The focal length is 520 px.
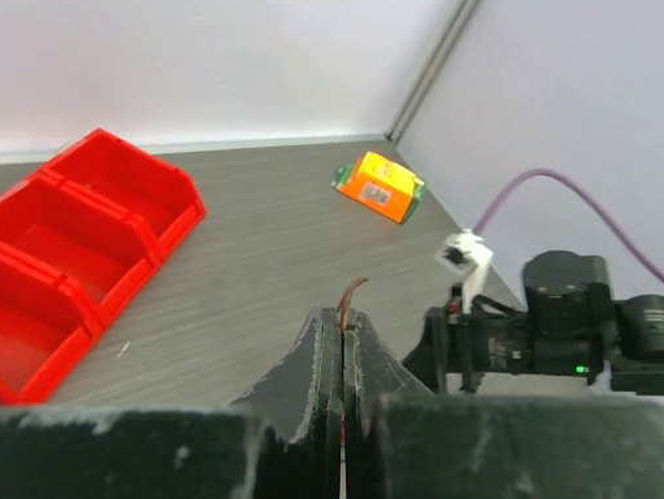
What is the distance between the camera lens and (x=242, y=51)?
82.1cm

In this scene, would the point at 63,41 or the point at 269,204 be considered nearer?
the point at 63,41

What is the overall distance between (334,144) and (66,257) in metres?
0.568

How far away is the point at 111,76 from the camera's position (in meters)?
0.740

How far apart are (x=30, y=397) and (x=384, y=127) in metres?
0.884

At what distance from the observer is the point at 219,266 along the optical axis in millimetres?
737

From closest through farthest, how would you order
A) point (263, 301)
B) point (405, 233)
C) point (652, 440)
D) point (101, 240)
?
point (652, 440) < point (101, 240) < point (263, 301) < point (405, 233)

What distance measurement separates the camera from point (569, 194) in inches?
34.53

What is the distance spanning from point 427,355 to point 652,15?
0.632m

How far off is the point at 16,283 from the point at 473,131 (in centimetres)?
81.7

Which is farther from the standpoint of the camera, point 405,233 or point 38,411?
point 405,233

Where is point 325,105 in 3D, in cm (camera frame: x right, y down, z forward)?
(-1.2, -28.2, 101.3)

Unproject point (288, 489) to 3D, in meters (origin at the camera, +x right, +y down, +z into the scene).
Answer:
(-0.004, 0.023, 0.050)

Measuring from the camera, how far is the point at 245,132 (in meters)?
0.956

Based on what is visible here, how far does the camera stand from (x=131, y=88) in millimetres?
769

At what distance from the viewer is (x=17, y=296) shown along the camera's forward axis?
569 millimetres

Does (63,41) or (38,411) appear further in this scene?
(63,41)

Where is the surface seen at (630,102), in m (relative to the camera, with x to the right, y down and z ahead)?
(0.461, -0.226, 0.772)

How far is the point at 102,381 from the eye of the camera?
0.571 metres

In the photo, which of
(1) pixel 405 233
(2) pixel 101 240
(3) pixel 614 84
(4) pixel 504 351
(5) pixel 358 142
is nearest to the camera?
(4) pixel 504 351

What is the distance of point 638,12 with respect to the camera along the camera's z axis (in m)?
0.744

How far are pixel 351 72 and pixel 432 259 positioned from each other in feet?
1.269

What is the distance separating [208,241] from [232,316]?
13.1 cm
